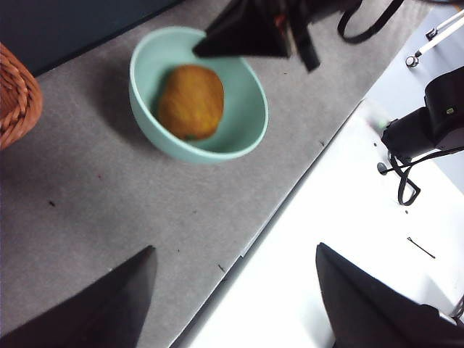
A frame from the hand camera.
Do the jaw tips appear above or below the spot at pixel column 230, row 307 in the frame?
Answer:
above
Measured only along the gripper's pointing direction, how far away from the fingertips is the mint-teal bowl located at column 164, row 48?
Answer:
8.0 in
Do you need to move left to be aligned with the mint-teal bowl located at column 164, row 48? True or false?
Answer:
true
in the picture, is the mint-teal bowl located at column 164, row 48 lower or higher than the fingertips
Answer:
higher
